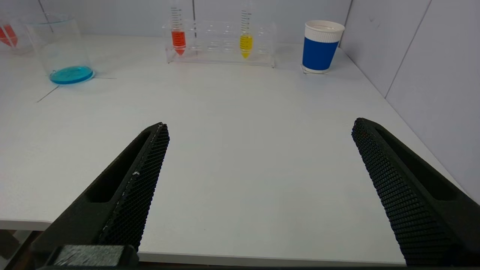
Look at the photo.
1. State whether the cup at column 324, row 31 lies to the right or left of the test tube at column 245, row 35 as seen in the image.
right
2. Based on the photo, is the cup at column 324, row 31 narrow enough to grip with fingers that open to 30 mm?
Nope.
